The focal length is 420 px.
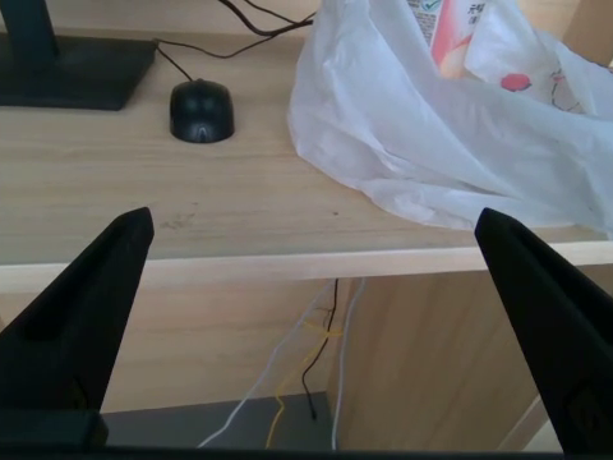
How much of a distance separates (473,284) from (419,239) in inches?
11.31

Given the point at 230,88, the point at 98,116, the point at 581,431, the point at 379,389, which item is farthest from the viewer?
the point at 379,389

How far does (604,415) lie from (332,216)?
0.182 metres

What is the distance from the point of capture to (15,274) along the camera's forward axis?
0.605ft

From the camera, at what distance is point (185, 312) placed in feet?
2.700

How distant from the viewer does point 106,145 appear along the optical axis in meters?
0.287

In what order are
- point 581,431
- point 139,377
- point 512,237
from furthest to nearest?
point 139,377
point 512,237
point 581,431

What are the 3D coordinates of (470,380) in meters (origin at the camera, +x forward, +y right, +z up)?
(0.500, 0.196, -0.181)

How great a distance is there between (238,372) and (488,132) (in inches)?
35.67

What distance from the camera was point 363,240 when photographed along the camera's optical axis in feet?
0.764

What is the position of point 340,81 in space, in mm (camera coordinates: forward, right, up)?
(263, 20, 95)

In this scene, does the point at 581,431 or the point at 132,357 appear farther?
the point at 132,357

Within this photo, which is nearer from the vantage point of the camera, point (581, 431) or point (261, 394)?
point (581, 431)

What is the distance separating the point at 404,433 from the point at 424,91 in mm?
610

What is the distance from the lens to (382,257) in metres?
0.228

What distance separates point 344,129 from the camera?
0.269 m

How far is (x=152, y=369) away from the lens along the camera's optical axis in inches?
36.28

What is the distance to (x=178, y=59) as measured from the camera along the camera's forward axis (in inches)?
17.85

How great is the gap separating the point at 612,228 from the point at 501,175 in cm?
5.9

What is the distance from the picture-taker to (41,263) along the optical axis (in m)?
0.187

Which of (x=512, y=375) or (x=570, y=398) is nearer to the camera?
(x=570, y=398)

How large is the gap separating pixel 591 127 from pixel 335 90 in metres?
0.140

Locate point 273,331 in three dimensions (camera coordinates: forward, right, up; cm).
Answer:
(91.2, -7.8, -22.8)
